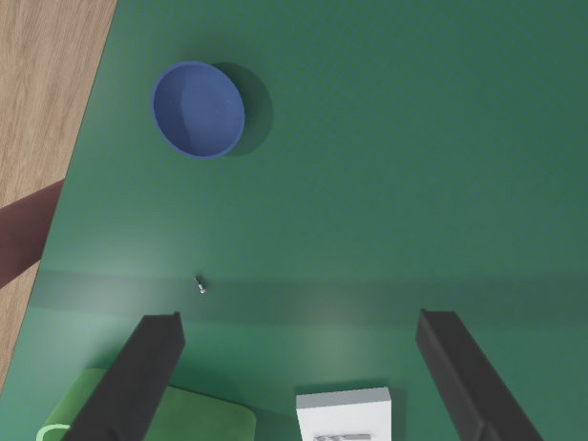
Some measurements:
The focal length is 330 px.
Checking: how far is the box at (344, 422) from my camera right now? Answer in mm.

approx. 492 mm

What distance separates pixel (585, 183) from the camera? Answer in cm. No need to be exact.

approx. 36 cm

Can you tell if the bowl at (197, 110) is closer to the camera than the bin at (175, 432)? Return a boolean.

true

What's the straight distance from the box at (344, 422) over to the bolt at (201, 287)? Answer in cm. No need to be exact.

approx. 30 cm

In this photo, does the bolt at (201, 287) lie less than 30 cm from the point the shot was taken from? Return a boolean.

false

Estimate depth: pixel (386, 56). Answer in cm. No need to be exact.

approx. 31 cm

